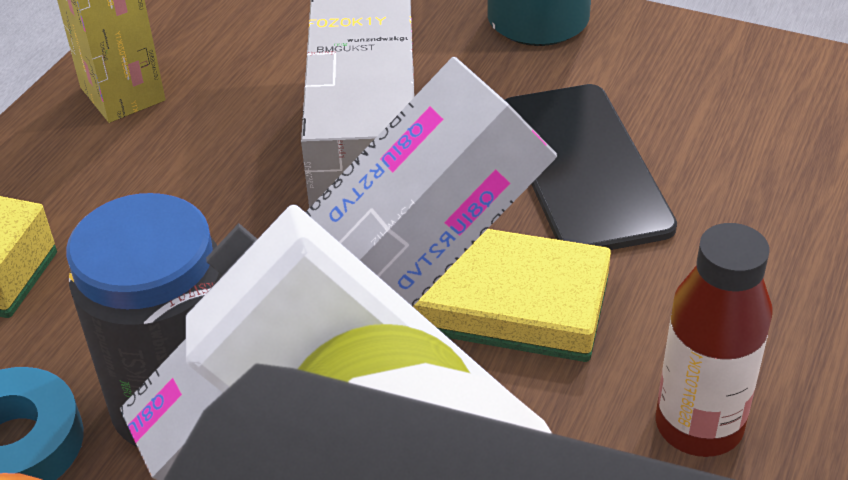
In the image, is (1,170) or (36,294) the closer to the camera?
(36,294)

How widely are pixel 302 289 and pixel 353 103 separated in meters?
0.34

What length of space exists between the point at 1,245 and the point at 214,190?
0.452 ft

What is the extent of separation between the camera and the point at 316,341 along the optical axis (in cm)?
37.2

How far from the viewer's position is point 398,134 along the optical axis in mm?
490

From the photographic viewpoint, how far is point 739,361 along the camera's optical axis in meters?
0.58

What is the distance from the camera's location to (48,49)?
1.95m

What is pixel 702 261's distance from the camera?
0.56 m

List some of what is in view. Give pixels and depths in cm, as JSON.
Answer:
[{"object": "phone", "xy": [593, 171], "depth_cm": 77.2}, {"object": "sponge", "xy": [522, 295], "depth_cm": 67.7}]

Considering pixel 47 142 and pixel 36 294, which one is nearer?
pixel 36 294

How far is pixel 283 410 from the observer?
0.25m

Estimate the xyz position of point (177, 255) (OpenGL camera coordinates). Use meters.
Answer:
(-0.110, -0.007, -0.569)

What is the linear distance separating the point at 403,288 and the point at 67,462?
0.787ft

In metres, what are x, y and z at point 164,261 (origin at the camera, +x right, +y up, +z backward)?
(-0.115, -0.010, -0.566)

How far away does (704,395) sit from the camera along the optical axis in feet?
1.96

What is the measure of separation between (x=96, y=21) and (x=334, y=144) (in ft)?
0.68

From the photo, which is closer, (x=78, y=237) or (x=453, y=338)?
(x=78, y=237)

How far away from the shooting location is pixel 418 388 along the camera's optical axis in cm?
30.0
